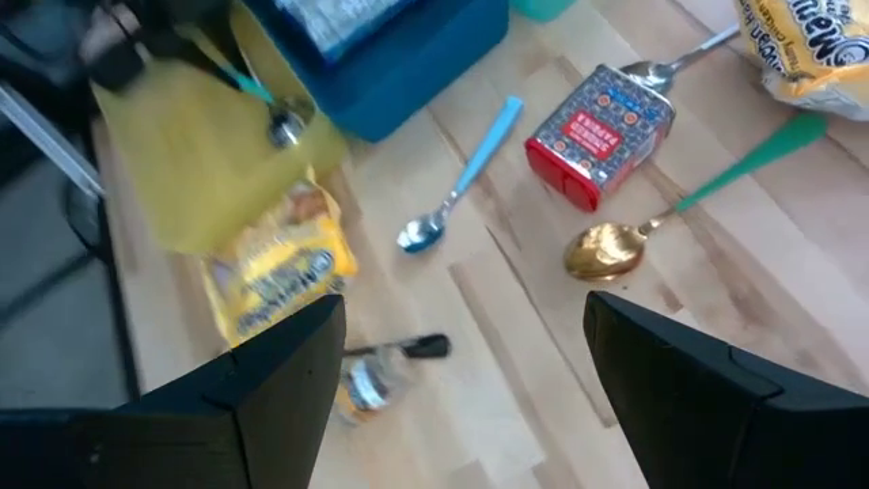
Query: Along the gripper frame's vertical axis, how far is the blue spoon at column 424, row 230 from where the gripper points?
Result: Down 2.4 inches.
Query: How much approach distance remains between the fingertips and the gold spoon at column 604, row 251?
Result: 7.0 inches.
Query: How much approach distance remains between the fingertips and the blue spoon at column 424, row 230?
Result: 9.5 inches.
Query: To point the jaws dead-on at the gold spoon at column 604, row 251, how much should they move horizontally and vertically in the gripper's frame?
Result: Right 4.1 inches, down 2.2 inches.
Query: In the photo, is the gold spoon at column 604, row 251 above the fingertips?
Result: Yes.
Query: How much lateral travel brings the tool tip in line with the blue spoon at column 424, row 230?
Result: Left 0.7 inches.
